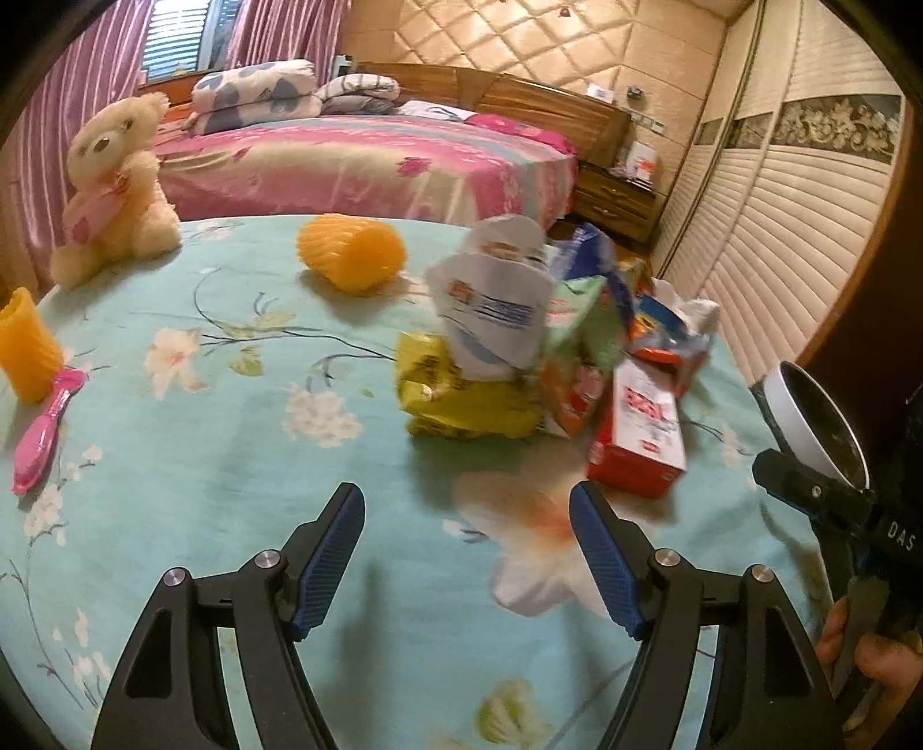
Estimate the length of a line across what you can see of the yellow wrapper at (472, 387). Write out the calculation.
Physical size ≈ 6.8 cm
Edge pixels: (395, 381), (533, 393)
Size in pixels = √((533 − 395)² + (393 − 381)²) = 139 px
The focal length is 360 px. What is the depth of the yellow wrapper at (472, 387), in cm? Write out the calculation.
Distance = focal length × physical size / size in pixels = 360 × 6.8 / 139 = 17.6 cm
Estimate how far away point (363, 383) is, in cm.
20.9
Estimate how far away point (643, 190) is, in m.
1.756
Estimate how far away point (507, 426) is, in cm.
17.8
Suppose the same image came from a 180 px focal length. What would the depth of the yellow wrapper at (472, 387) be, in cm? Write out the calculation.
Distance = focal length × physical size / size in pixels = 180 × 6.8 / 139 = 8.8 cm
